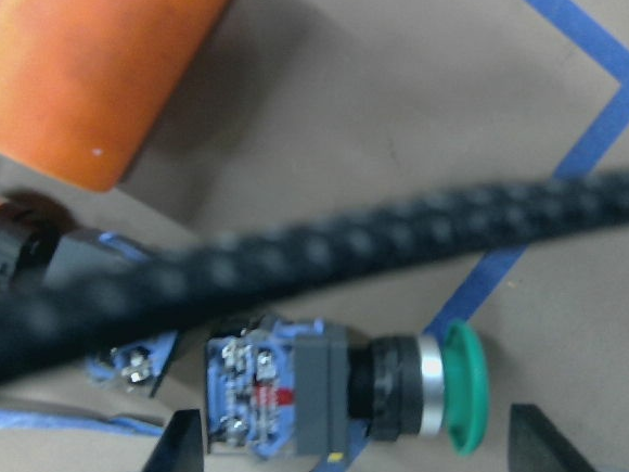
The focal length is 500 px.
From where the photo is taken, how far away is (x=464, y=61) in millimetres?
170

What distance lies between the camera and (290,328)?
15.2 centimetres

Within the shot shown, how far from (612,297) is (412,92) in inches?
3.98

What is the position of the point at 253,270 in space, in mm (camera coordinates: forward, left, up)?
(165, 20, -11)

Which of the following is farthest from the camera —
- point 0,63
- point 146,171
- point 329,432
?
point 146,171

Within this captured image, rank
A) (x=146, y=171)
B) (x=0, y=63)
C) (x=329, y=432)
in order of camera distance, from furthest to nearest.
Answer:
(x=146, y=171) > (x=329, y=432) > (x=0, y=63)

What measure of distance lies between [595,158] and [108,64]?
6.21 inches

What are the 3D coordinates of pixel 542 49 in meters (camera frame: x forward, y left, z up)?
(0.171, -0.078, 0.064)

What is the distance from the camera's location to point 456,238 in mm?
172

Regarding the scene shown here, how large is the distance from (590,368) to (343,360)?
0.320 feet

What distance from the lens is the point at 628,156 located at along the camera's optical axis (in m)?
0.174

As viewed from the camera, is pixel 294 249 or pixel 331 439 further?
pixel 294 249

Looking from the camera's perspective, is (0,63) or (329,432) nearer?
(0,63)

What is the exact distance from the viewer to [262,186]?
16.9 centimetres

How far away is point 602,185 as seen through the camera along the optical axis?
0.174 metres

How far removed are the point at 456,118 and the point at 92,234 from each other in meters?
0.122

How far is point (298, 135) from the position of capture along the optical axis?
169 millimetres

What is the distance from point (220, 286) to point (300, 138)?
0.183 ft

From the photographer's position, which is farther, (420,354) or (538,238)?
(538,238)

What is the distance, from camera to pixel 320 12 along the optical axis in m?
0.166

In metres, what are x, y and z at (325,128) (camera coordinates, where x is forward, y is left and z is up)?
(0.169, -0.004, 0.036)

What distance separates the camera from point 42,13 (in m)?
0.122

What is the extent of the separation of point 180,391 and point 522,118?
149mm
